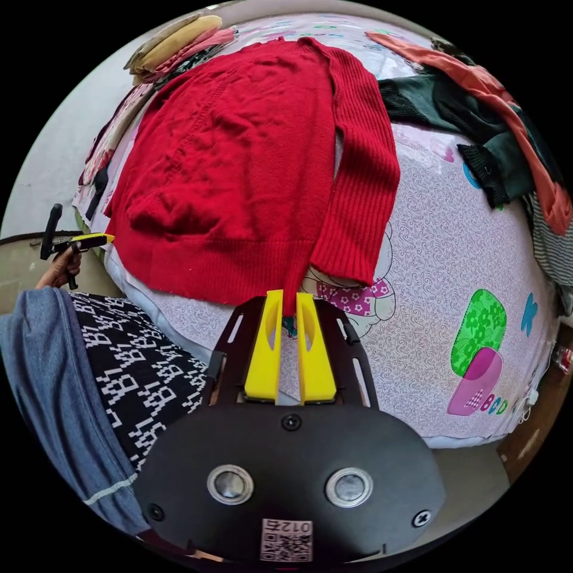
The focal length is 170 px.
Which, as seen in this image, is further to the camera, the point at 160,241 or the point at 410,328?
the point at 160,241

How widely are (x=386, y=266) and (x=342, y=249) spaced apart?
53mm

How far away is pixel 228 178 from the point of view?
0.593 ft

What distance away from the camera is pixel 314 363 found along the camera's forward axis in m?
0.070

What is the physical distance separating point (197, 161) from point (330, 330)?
0.292m

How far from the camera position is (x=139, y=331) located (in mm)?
197

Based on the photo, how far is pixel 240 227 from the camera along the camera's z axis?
177 millimetres

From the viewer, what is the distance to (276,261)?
0.562ft

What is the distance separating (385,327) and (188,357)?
265mm

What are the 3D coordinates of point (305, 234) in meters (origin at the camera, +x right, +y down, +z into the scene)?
(0.021, -0.055, 0.160)

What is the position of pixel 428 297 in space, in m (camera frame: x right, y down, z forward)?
(0.160, 0.008, 0.144)

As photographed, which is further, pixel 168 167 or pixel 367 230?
pixel 168 167

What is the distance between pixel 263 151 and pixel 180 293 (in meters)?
0.220

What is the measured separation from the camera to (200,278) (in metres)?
0.198

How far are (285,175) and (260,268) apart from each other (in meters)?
0.111

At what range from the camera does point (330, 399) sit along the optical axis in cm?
5.7

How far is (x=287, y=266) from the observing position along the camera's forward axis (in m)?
0.168

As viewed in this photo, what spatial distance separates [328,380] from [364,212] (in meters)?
0.154

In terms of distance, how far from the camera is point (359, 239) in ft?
0.485

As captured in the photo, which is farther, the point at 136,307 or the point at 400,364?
the point at 136,307

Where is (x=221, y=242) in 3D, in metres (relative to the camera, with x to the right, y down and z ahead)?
(-0.073, -0.057, 0.183)
